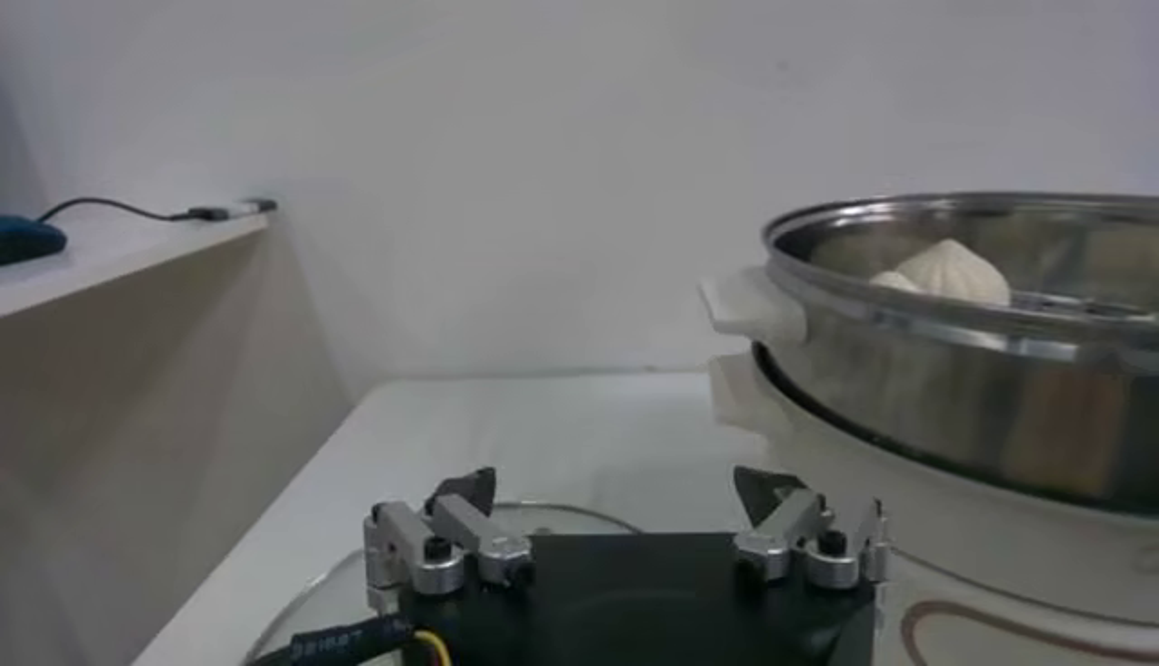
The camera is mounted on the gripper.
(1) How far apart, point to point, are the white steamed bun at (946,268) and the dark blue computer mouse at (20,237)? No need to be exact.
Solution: Estimated: 674 mm.
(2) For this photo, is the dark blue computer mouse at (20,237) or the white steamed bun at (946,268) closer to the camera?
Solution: Going with the white steamed bun.
